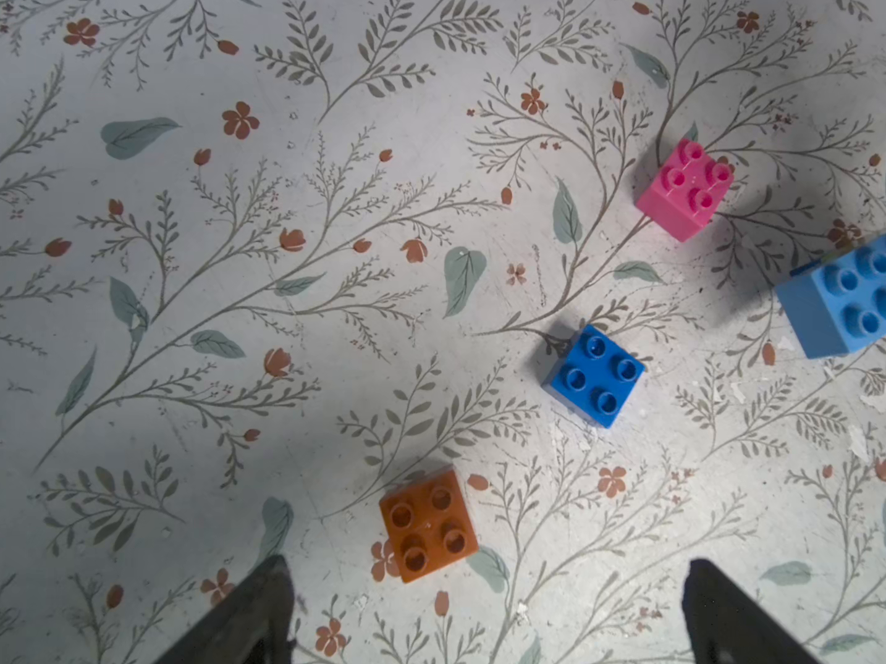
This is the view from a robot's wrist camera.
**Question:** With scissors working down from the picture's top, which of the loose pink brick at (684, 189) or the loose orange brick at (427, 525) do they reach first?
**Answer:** the loose pink brick

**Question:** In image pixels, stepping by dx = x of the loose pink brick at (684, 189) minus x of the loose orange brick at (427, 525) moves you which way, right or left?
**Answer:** right

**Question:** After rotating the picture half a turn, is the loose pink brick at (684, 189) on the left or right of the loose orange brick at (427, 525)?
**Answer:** left

